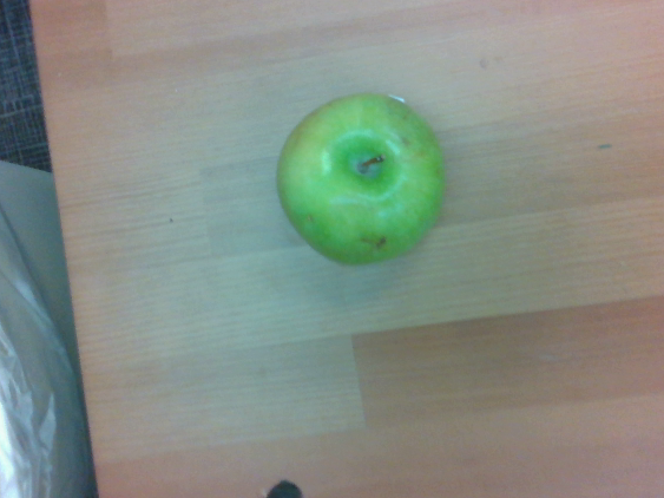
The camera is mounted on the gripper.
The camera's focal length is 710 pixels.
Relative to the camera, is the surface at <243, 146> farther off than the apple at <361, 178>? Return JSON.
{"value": true}

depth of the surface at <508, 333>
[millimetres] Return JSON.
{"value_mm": 312}

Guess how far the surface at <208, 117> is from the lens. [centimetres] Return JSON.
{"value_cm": 31.7}

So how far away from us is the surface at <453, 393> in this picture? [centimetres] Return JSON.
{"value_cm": 31.3}

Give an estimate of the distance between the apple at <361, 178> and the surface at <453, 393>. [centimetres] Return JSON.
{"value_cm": 10.9}

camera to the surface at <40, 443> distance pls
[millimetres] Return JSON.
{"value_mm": 439}

